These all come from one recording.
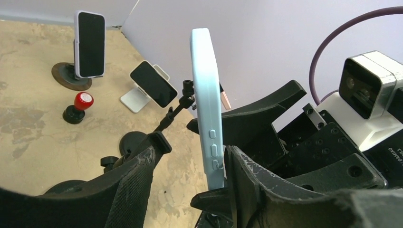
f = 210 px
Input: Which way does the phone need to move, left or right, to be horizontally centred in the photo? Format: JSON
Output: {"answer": "right"}
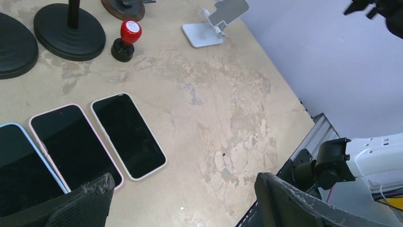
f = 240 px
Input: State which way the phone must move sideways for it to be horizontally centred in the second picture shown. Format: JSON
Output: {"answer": "right"}
